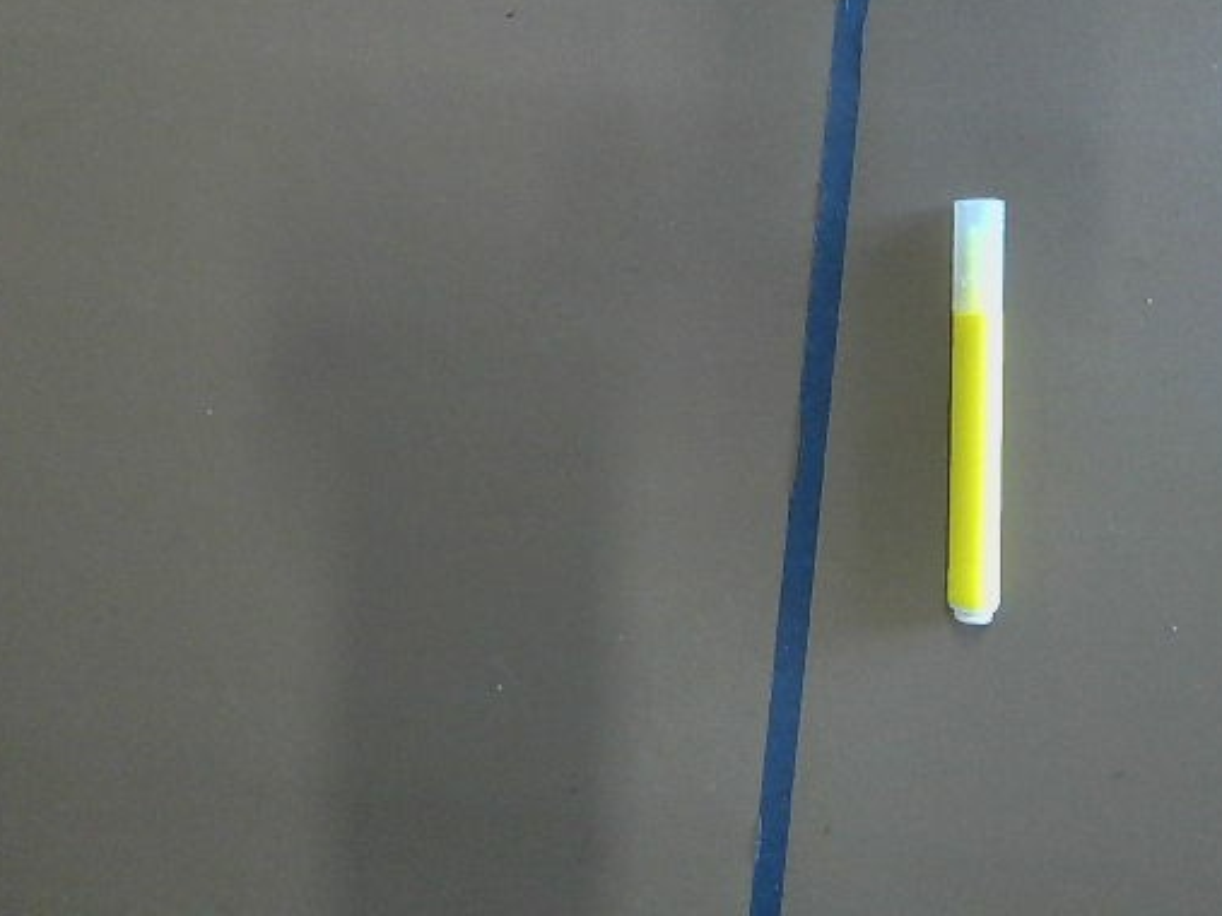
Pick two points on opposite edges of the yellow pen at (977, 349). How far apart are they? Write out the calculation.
Physical size ≈ 13.2 cm
Edge pixels: (972, 623), (980, 201)
Size in pixels = √((980 - 972)² + (623 - 201)²) = 422 px
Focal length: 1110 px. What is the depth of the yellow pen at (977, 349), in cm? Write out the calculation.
Distance = focal length × physical size / size in pixels = 1110 × 13.2 / 422 = 34.7 cm
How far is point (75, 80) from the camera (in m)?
0.365
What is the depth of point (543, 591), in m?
0.363
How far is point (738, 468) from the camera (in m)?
0.360
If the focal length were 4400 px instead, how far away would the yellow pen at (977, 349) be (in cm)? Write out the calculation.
Distance = focal length × physical size / size in pixels = 4400 × 13.2 / 422 = 137.6 cm
